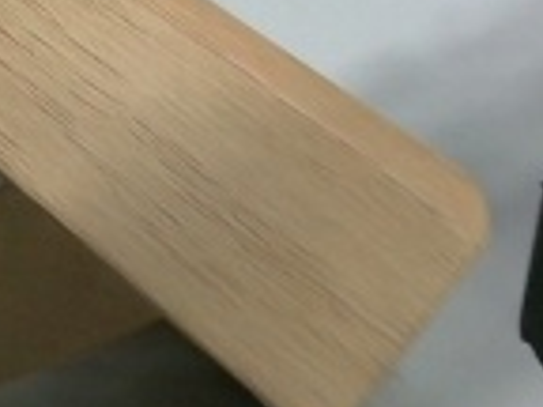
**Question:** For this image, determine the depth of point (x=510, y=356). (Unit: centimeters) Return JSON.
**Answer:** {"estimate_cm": 21}

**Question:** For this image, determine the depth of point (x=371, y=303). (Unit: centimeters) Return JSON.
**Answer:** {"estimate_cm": 8}

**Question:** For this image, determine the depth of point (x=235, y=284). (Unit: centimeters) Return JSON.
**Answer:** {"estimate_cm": 8}

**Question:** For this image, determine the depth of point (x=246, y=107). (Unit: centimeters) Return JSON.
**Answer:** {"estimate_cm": 8}

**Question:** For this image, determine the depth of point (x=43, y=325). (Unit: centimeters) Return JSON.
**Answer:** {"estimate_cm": 15}

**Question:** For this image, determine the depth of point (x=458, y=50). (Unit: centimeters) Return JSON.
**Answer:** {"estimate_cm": 27}

